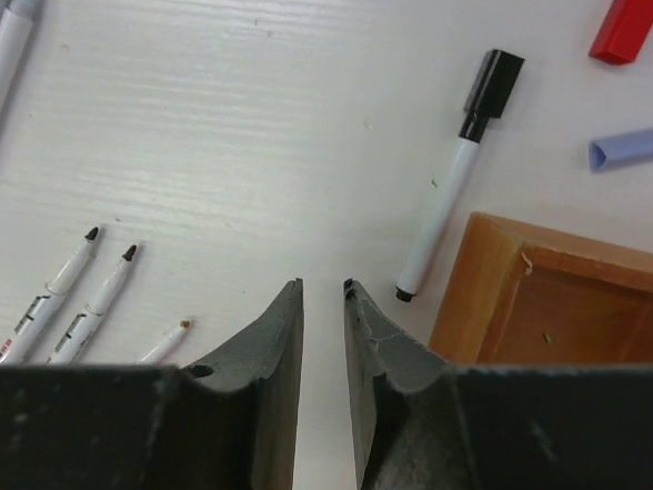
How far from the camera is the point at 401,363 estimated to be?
0.078 meters

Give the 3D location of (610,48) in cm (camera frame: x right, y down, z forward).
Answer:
(10.3, -7.2, 15.4)

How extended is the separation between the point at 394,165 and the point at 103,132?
120mm

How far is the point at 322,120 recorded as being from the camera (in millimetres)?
173

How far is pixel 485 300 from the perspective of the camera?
14.8 centimetres

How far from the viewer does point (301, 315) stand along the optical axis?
123 millimetres

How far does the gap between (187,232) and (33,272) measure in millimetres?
73

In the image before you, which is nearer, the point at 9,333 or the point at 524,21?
the point at 524,21

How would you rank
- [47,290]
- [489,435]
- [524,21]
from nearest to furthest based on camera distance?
[489,435] → [524,21] → [47,290]

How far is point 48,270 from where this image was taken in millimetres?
193

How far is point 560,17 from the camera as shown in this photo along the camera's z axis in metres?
0.161

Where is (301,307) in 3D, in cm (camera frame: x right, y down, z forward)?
(-0.7, 1.8, 12.5)

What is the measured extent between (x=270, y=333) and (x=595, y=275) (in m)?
0.107

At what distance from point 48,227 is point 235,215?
0.083 metres

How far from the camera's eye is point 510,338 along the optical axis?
0.191m

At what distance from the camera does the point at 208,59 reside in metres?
0.168

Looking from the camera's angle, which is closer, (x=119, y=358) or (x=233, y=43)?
(x=233, y=43)

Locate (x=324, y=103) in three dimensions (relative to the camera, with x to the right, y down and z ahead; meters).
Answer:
(-0.001, -0.056, 0.172)

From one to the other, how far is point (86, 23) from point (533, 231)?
190 mm

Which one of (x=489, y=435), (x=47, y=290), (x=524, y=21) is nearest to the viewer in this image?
(x=489, y=435)

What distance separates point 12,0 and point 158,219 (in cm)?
9.7

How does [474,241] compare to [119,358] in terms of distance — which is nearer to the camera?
[474,241]

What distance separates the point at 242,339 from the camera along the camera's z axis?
93mm
